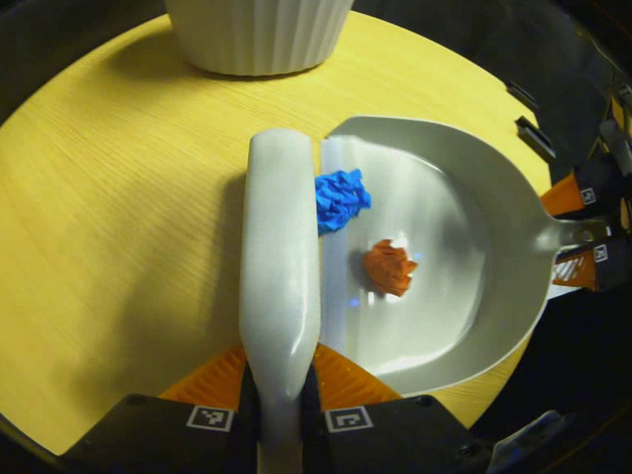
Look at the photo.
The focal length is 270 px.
Tell which is farther away: the lip located at x=334, y=292 or the dustpan located at x=451, y=265.
Answer: the dustpan
Looking at this photo, what's the depth of the broom located at x=280, y=254?
Answer: 11 centimetres
In this image, which is closer: the point at x=351, y=131 or the point at x=410, y=84?
Answer: the point at x=351, y=131
What's the camera depth reading for the point at x=82, y=157?
Answer: 14 centimetres
How far away does the point at x=221, y=55 sit from the point where this was shot?
Answer: 15 centimetres
When you look at this picture and think about how far things are from the camera, which would you say is nearer, the point at x=159, y=300 or the point at x=480, y=333?
Answer: the point at x=159, y=300
In this image, is the point at x=339, y=344 over 25 centimetres away from the camera?
Answer: no
